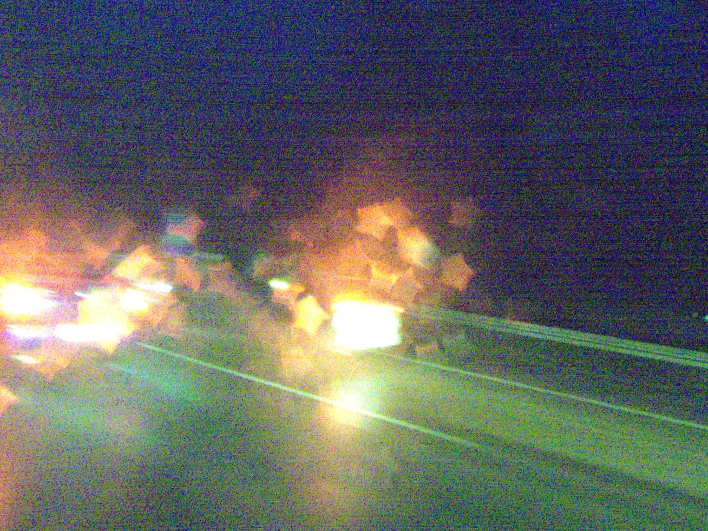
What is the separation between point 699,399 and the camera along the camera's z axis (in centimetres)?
1036

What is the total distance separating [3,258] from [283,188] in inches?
1164

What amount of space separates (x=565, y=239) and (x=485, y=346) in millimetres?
8346

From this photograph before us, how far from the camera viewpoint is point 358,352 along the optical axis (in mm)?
7477

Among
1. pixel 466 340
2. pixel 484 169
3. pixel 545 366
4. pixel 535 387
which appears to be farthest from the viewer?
pixel 484 169

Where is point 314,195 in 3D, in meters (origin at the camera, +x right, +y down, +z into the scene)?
(-2.43, -4.13, 33.03)

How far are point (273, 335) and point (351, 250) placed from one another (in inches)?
582

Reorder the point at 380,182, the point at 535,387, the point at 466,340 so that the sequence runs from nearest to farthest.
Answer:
the point at 535,387, the point at 466,340, the point at 380,182

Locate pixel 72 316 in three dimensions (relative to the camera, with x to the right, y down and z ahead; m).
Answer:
(-2.24, 0.40, 4.34)

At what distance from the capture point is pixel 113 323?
4554 mm

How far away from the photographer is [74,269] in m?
4.68

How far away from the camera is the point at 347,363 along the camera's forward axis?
7.51 meters

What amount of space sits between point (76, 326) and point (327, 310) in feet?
13.2

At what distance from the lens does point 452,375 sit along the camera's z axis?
8867mm

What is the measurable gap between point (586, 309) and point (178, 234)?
14760mm

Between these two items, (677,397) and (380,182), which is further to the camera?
(380,182)

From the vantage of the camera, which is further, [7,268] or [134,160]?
[134,160]

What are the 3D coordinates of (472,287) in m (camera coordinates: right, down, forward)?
(4.52, 0.79, 20.20)

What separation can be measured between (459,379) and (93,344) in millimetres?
5370

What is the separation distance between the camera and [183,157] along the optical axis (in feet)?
66.5

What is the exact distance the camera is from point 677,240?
23.9m

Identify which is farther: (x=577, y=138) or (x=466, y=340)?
(x=466, y=340)

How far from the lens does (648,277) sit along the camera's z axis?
31370 mm
